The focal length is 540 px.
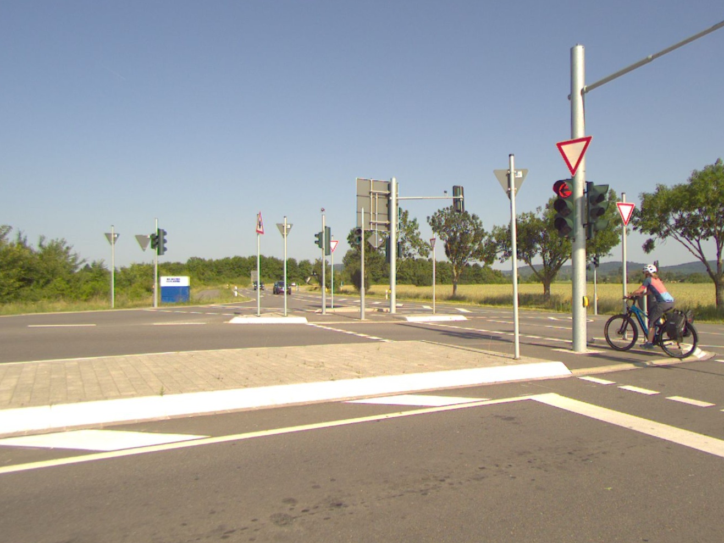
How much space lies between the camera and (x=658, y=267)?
34.0ft

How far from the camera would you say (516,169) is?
29.1 feet

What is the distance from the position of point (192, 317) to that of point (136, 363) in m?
9.32

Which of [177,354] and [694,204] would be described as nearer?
[177,354]

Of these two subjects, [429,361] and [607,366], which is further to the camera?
[607,366]

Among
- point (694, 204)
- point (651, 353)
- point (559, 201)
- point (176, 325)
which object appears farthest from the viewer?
point (694, 204)

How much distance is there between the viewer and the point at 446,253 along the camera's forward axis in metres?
61.3

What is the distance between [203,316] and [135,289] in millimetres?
29329

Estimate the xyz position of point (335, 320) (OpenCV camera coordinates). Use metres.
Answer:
(-0.85, 1.52, 17.77)

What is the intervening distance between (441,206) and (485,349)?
49.2 m

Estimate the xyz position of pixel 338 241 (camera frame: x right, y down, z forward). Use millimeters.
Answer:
(-1074, -1330, 24929)

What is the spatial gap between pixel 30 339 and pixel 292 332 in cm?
543

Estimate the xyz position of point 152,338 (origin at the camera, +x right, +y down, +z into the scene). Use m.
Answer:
(-4.38, 1.34, 11.44)

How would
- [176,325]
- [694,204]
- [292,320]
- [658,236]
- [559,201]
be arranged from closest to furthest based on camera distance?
[559,201] → [176,325] → [292,320] → [694,204] → [658,236]

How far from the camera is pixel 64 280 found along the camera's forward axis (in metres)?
37.2

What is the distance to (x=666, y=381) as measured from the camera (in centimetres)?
749

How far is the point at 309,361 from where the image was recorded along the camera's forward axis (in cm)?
792

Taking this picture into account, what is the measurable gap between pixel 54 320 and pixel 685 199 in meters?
33.8

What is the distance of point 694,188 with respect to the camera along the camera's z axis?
31.1 metres

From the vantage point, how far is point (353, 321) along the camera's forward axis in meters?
17.1

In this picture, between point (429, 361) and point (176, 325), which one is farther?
point (176, 325)

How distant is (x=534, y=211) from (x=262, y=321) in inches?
1418

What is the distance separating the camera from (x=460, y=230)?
57.8 m
